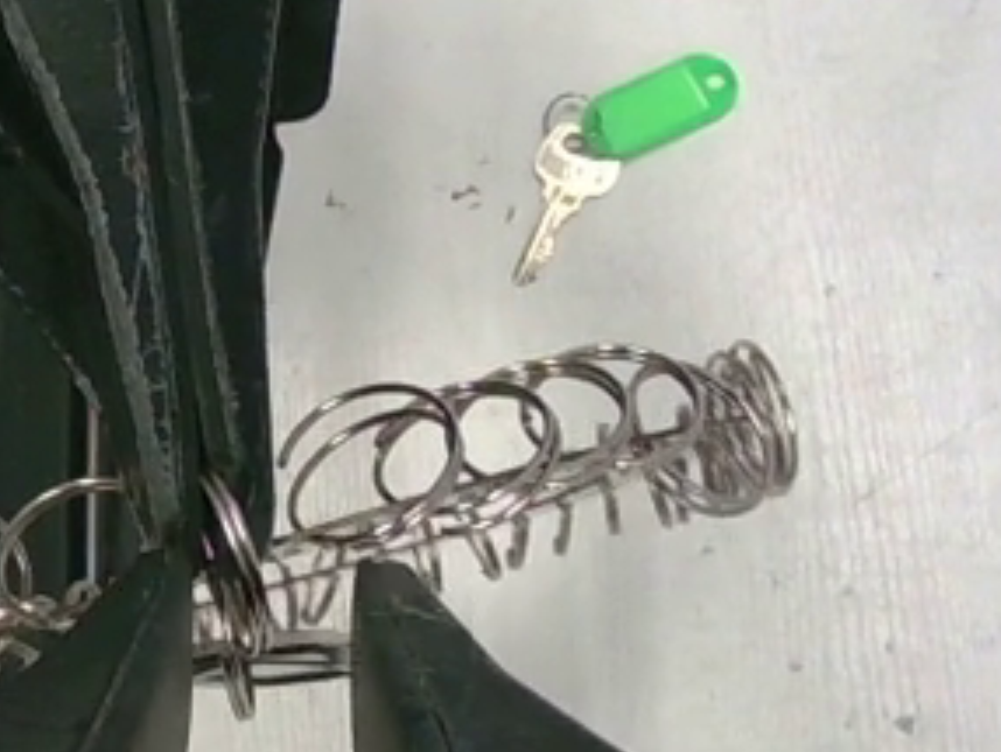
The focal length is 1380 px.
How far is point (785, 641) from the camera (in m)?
0.38
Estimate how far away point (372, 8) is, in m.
0.46
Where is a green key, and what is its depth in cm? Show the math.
Location: (666, 106)
Edges: (586, 140), (734, 76)
Size in the image = √((734 - 586)² + (140 - 76)²) = 161 px
Actual size ≈ 4.8 cm
Distance = focal length · actual size / size in the image = 1380 · 4.8 / 161 = 41.1 cm
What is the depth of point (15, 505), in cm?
45.9
